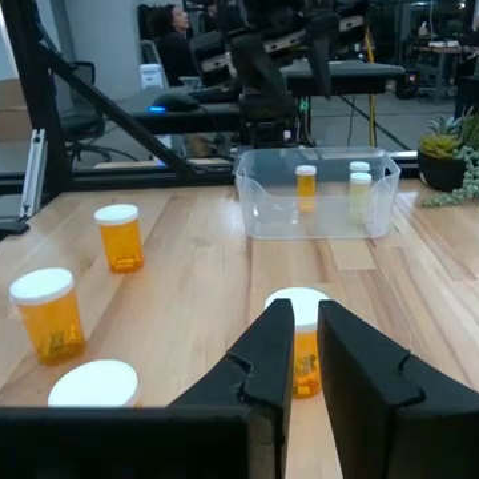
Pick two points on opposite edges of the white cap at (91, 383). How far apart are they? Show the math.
Physical span ≈ 4.1 cm
Opposite edges: (56, 383), (137, 383)
Apparent span = 137 − 56 = 81 px
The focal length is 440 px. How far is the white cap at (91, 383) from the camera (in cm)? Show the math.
Distance = focal length × physical span ÷ apparent span = 440 × 4.1 ÷ 81 = 22.3 cm
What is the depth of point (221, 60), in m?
0.43
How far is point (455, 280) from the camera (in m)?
0.44
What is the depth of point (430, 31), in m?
4.06
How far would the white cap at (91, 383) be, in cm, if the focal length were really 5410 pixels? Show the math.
Distance = focal length × physical span ÷ apparent span = 5410 × 4.1 ÷ 81 = 273.8 cm
